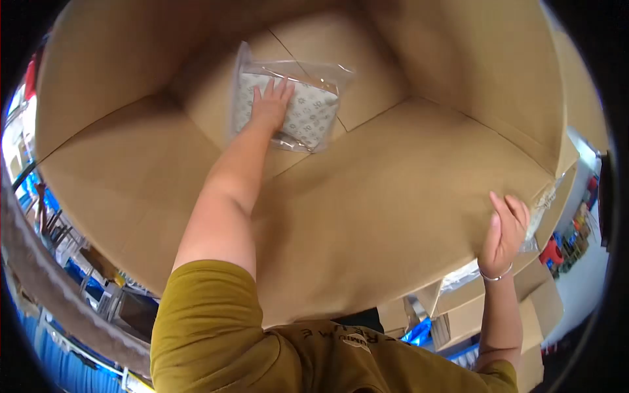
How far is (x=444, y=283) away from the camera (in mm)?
577

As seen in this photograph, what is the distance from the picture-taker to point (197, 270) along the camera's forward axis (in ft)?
0.50

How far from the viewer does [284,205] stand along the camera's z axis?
1.816 ft

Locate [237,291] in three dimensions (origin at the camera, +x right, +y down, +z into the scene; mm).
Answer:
(-59, 78, 153)

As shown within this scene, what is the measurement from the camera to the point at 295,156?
2.378 ft

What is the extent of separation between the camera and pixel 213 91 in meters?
0.62

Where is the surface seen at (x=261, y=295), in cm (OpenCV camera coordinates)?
(-9.3, 19.6, 37.7)

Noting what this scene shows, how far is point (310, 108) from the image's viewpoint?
0.52 metres

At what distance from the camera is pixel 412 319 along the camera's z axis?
1278mm

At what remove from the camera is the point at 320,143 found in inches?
28.20

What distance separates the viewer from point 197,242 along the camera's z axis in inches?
7.20
